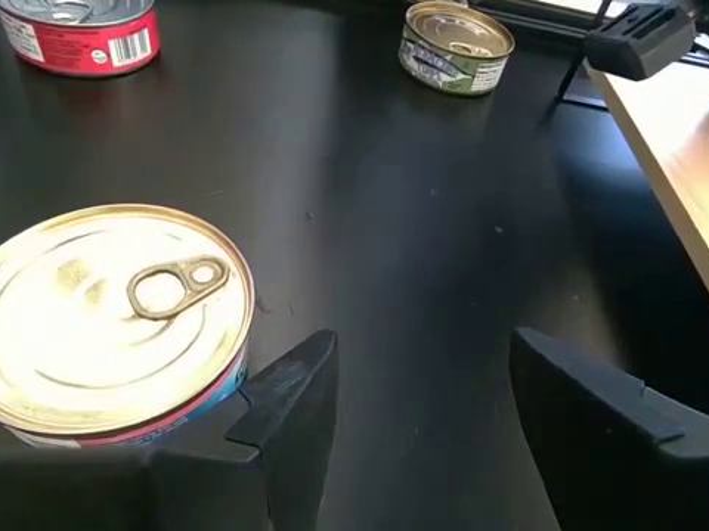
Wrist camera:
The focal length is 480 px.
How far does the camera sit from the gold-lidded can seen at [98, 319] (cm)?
14.9cm.
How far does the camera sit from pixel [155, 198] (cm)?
24.5cm.
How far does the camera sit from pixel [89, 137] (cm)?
26.7cm.
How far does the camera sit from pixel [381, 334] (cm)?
21.3cm.
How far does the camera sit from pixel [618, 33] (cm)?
24.6cm.
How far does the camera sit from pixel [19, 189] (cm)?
23.5cm.
